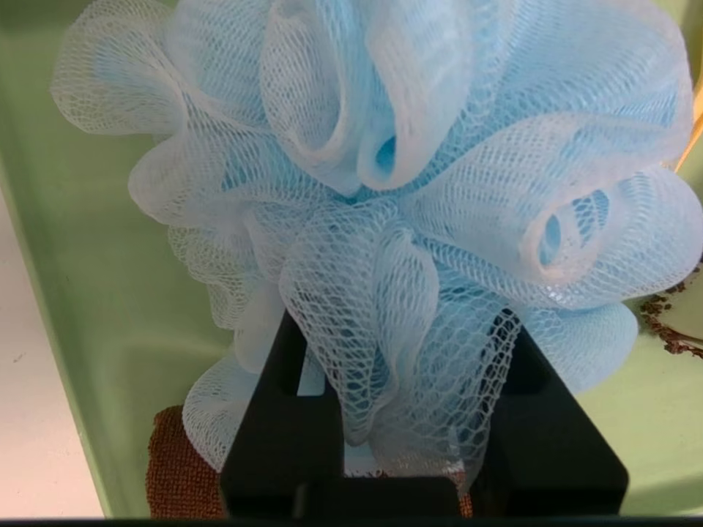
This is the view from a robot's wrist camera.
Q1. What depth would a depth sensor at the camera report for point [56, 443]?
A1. Approx. 17.8 cm.

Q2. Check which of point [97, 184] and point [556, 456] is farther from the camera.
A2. Point [97, 184].

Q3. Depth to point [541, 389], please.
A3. Approx. 11.5 cm.

